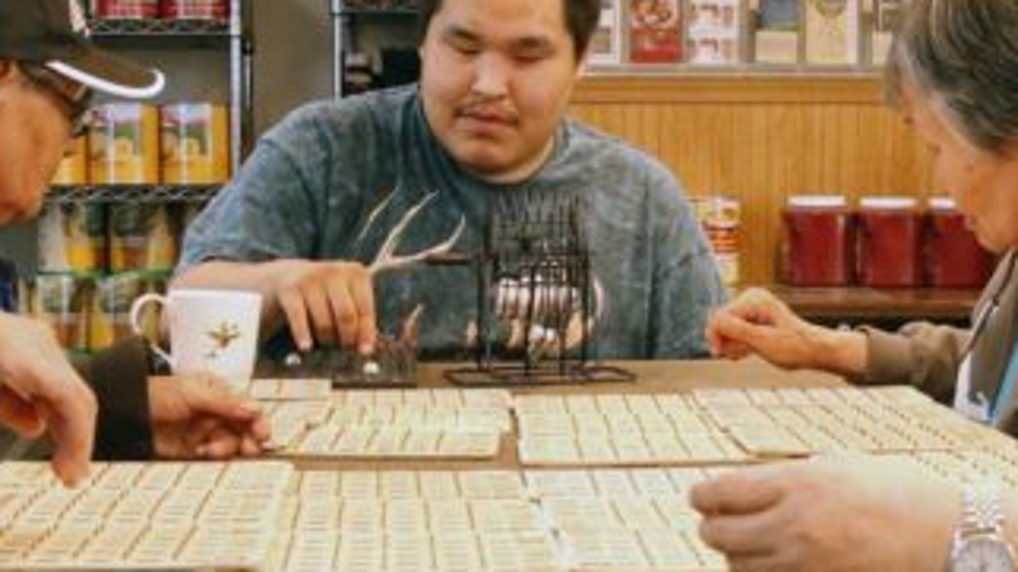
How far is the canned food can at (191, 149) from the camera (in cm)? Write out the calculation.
Edges: (195, 102), (195, 186)
Real span ≈ 21.5 cm
Apparent span = 186 - 102 = 84 px
Focal length ≈ 2440 px
Distance = focal length × real span / apparent span = 2440 × 21.5 / 84 = 624.5 cm
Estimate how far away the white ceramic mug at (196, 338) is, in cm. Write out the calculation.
Edges: (128, 317), (262, 317)
Real span ≈ 13.6 cm
Apparent span = 262 - 128 = 134 px
Distance = focal length × real span / apparent span = 2440 × 13.6 / 134 = 247.6 cm
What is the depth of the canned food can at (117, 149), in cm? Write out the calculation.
Edges: (122, 102), (122, 187)
Real span ≈ 21.6 cm
Apparent span = 187 - 102 = 85 px
Distance = focal length × real span / apparent span = 2440 × 21.6 / 85 = 620.0 cm
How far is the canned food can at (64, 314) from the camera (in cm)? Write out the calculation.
Edges: (67, 270), (67, 348)
Real span ≈ 19.5 cm
Apparent span = 348 - 270 = 78 px
Distance = focal length × real span / apparent span = 2440 × 19.5 / 78 = 610.0 cm
